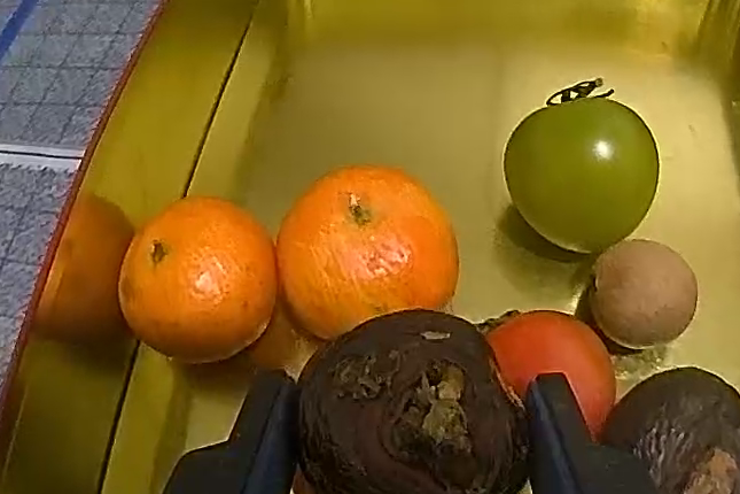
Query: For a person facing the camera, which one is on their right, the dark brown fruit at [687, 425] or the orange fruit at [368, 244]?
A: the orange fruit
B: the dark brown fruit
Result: A
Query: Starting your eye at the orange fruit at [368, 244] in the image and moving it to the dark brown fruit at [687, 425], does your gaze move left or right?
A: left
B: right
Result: B
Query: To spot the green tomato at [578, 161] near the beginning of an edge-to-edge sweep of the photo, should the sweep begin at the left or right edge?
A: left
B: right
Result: B
